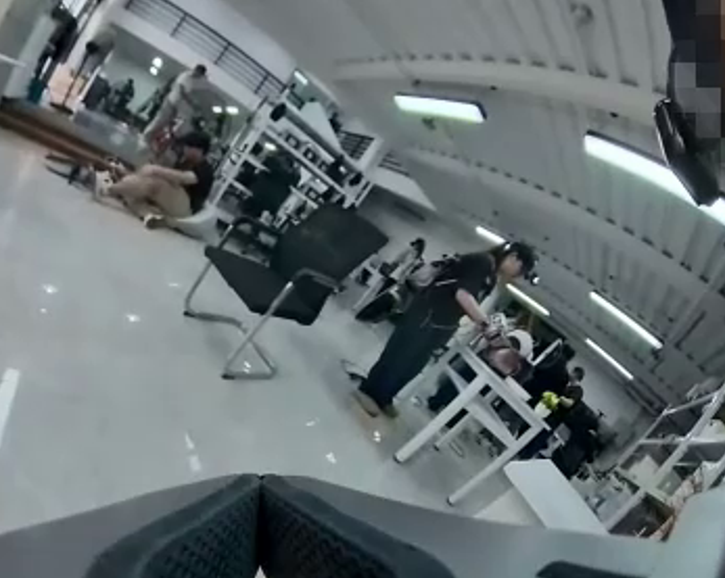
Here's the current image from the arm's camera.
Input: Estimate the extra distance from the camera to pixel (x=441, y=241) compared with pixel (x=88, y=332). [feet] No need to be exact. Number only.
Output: 18
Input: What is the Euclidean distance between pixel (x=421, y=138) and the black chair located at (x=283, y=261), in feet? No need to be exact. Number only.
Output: 14
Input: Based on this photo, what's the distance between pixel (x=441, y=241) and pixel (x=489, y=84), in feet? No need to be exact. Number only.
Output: 12
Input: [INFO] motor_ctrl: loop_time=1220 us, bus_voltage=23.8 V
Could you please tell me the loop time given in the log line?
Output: The loop time is 1220 us.
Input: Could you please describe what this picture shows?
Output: It is a tilted view of a bright, busy indoor workspace with a shiny pale floor, where one person stands working at a white table, others are in the background, and the dark jaws of a gripper are at the bottom edge.
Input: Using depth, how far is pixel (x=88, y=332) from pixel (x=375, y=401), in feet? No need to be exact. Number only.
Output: 7
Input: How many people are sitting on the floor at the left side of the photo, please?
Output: One person is sitting there.
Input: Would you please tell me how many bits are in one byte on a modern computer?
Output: Eight bits
